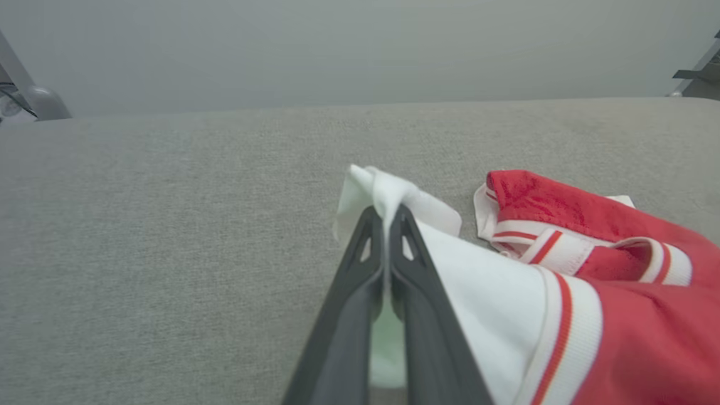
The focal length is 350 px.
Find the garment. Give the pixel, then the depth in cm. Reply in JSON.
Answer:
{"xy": [629, 346], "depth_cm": 9.9}

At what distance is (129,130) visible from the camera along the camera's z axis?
307 mm

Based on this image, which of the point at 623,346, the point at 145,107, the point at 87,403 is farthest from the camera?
the point at 145,107

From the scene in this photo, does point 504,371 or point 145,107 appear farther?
point 145,107

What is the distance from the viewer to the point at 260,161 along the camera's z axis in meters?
0.28

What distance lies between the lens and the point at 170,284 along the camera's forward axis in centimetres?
21.1

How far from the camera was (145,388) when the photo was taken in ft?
0.58

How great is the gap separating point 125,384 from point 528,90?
27.87 inches

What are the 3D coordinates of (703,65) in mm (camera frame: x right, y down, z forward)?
(700, -280, 648)

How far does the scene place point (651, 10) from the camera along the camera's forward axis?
0.54 meters

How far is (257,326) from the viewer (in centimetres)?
20.0

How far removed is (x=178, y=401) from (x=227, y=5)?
1.525 ft

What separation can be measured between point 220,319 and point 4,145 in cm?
26.0

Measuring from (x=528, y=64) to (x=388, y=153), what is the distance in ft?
1.47

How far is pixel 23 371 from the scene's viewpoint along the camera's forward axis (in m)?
0.18

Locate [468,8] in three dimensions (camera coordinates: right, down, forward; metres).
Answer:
(0.162, -0.290, 0.501)

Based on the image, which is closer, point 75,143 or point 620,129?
point 75,143

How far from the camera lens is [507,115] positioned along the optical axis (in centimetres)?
37.4
